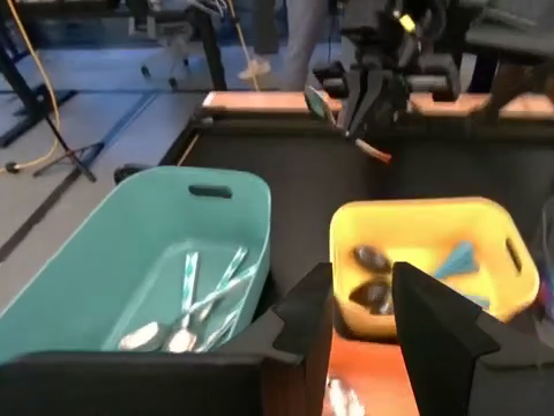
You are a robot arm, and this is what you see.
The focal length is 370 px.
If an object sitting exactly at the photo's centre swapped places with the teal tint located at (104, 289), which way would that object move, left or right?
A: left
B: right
A: left
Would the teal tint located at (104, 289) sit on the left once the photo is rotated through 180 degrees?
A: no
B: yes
A: no
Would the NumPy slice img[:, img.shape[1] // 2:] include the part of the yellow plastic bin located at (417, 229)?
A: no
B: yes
B: yes
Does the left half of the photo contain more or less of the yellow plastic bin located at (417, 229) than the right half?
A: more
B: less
B: less
